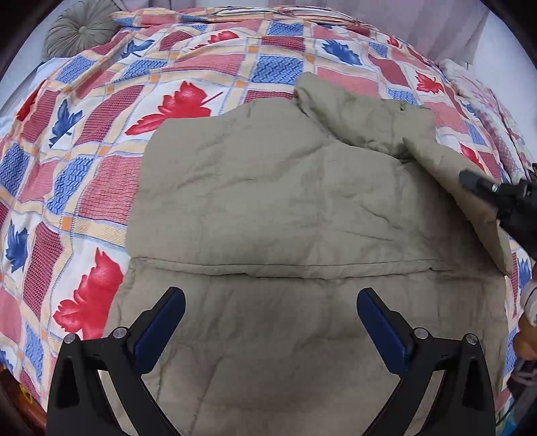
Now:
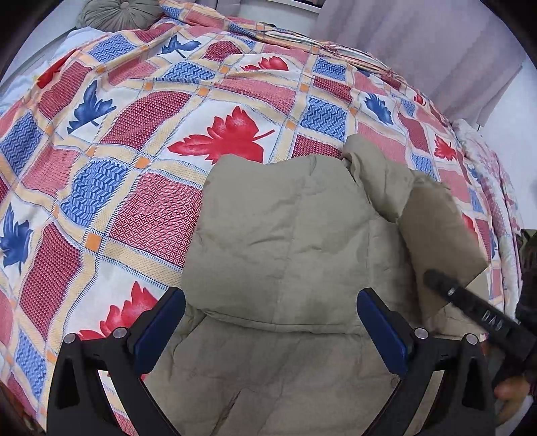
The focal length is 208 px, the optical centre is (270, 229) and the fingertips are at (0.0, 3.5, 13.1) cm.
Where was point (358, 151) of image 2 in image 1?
[305, 85]
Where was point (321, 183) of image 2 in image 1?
[255, 119]
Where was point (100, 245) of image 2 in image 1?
[71, 224]
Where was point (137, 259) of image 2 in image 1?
[99, 229]
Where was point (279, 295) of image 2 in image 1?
[204, 234]
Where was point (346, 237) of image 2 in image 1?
[286, 164]
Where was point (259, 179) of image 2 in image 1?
[190, 132]
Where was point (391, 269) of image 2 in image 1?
[359, 195]
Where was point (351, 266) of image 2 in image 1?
[294, 193]
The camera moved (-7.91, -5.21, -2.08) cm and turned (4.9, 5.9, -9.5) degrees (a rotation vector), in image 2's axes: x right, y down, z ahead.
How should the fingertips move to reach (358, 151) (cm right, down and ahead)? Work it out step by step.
Same point in image 1: (305, 85)
Lens distortion: large, but it has little effect on this depth
Corrected for the turn = (305, 85) rotated by (-4.9, -5.9, 9.5) degrees = (302, 117)
Shift in x = 302 − 358 = -56 px
Pixels from centre = 302 − 270 = 32 px
Depth = (focal length × move right − pixels from centre × move ahead) / shift = (208 × (-7.91) − 32 × (-2.08)) / (-56) = (-1645.28 − (-66.56)) / (-56) = -1578.72 / (-56) = 28.2 cm
Right of the camera ≈ 13.6 cm
Down from the camera ≈ -11.9 cm
Offset = (right, down, depth) − fingertips = (13.6, -11.9, 28.2) − (0.0, 3.5, 13.1) = (13.6, -15.4, 15.1) cm
Between the fingers? no
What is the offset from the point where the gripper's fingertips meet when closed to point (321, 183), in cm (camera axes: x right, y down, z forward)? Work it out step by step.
Same point in image 1: (255, 119)
Lens distortion: large, but it has little effect on this depth
Corrected for the turn = (255, 119) rotated by (-4.9, -5.9, 9.5) degrees = (251, 137)
Shift in x = 251 − 321 = -70 px
Pixels from centre = 251 − 270 = -19 px
Depth = (focal length × move right − pixels from centre × move ahead) / shift = (208 × (-7.91) − (-19) × (-2.08)) / (-70) = (-1645.28 − 39.52) / (-70) = -1684.8 / (-70) = 24.1 cm
Right of the camera ≈ 6.2 cm
Down from the camera ≈ -5.5 cm
Offset = (right, down, depth) − fingertips = (6.2, -5.5, 24.1) − (0.0, 3.5, 13.1) = (6.2, -9.0, 11.0) cm
Between the fingers? no
